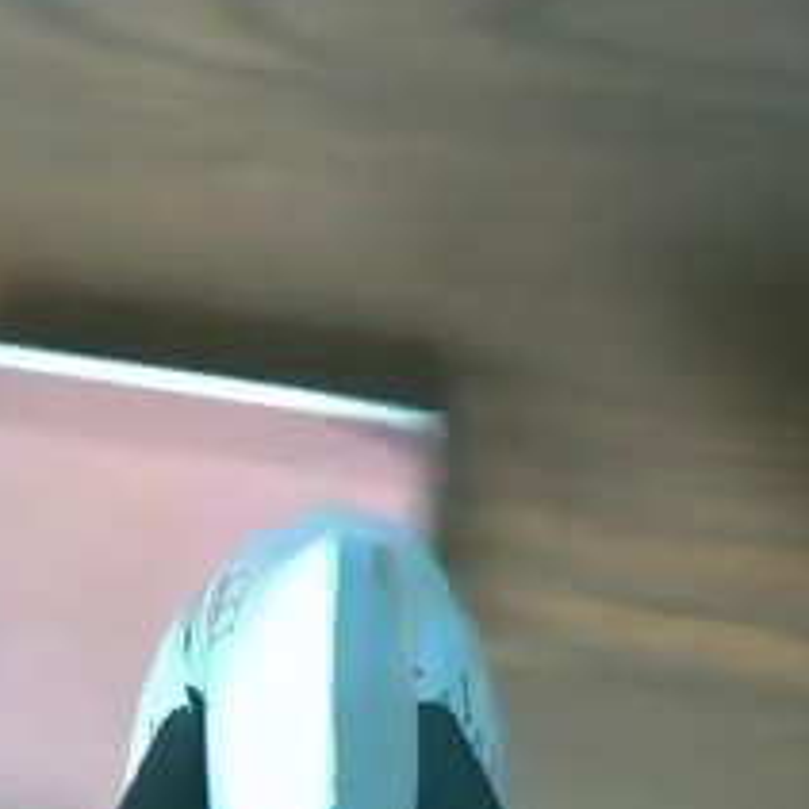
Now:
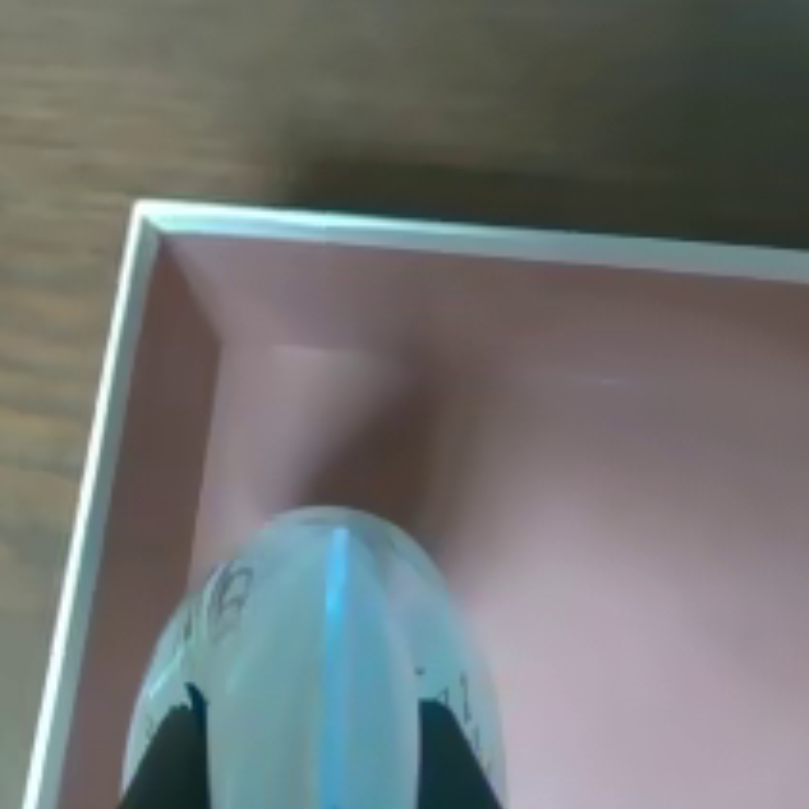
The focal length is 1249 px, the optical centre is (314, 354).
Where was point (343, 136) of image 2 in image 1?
[33, 273]
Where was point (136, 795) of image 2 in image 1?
on the gripper
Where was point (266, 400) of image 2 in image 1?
out of view
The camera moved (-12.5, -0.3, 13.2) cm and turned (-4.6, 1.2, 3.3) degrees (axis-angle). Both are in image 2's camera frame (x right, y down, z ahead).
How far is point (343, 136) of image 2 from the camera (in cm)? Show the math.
Same point in image 1: (33, 273)
Lens distortion: small
Corrected for the turn = (33, 273) rotated by (4.6, -1.2, -3.3) degrees = (-4, 188)
Shift in x = -4 − 343 = -347 px
Pixels from centre = -4 − 314 = -318 px
Depth = (focal length × move right − pixels from centre × move ahead) ÷ shift = (1249 × (-12.5) − (-318) × 13.2) ÷ (-347) = (-15612.5 − (-4197.6)) ÷ (-347) = -11414.9 ÷ (-347) = 32.9 cm
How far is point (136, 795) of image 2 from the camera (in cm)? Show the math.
Same point in image 1: it moves with the camera, so can't triangulate
Depth by eye ≈ 7.8 cm
